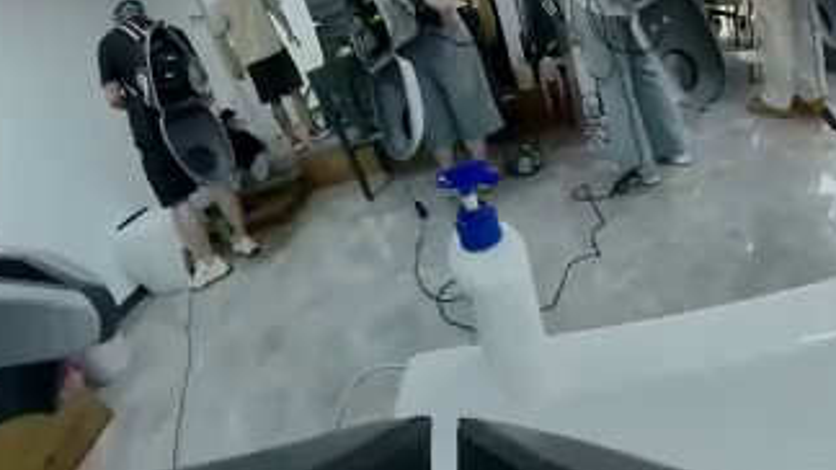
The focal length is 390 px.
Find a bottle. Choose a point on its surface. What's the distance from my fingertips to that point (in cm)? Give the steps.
Where the fingertips would meet: at (422, 415), depth ≈ 10.7 cm
Bottle: at (488, 249), depth ≈ 26.5 cm
Forward = object depth - fingertip depth = 26.5 - 10.7 = 15.8 cm
Right of the fingertips ≈ 3.6 cm
Down from the fingertips ≈ -4.2 cm
Total distance = √(forward² + right² + down²) = √(15.8² + 3.6² + (-4.2)²) = 16.7 cm
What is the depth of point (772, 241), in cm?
110.8
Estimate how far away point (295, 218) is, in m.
2.61
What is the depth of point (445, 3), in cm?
153.0
